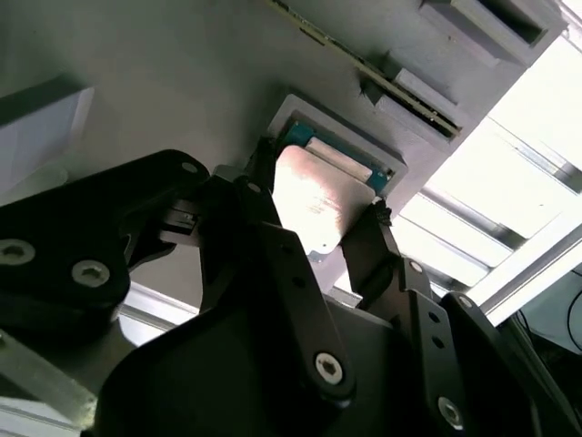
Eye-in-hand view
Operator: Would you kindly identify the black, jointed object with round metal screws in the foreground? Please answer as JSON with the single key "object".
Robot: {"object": "robotic gripper"}
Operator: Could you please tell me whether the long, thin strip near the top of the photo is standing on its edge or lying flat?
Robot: The long, thin strip is standing on its edge in a slot.
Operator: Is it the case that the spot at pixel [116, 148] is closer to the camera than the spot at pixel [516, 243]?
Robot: Yes
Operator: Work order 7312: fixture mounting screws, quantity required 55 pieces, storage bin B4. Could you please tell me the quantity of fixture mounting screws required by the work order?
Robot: The work order requires 55 pieces.
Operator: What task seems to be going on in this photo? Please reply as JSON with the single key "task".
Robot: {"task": "placing a square chip-like part into, or removing it from, a recess in a grey fixture"}
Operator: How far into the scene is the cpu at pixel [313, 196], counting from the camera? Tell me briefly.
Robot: 14.4 centimeters from the camera.
